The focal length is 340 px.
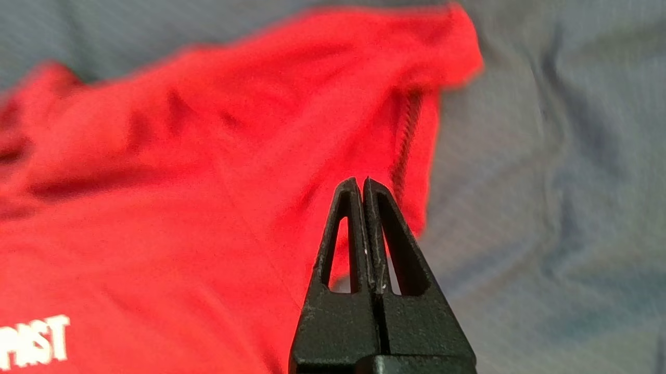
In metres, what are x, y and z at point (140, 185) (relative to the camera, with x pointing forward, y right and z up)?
(0.183, -0.106, 0.002)

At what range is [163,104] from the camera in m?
0.17

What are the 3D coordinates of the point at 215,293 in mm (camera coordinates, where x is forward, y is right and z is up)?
(193, -68, -61)

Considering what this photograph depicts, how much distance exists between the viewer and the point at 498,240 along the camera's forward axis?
18.7 centimetres

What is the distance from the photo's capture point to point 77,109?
0.17 meters

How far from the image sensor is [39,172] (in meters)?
0.18

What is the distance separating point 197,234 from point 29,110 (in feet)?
0.37

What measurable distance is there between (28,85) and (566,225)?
32.1 centimetres

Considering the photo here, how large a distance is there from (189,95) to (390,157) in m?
0.10

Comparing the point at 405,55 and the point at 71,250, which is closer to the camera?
the point at 405,55

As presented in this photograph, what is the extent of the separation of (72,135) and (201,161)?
65 millimetres

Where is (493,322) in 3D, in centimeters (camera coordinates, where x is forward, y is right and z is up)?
(19.0, 9.2, -7.7)

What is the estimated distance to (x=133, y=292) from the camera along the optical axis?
0.662 ft

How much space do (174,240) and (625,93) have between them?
25.3 cm

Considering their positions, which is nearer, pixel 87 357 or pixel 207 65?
pixel 207 65

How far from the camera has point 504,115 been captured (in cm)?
18.3

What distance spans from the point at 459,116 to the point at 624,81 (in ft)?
0.28

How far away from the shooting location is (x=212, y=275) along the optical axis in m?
0.19

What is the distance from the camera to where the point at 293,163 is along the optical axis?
166mm

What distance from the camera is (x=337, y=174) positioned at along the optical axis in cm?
16.9

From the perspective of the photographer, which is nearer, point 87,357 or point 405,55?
point 405,55
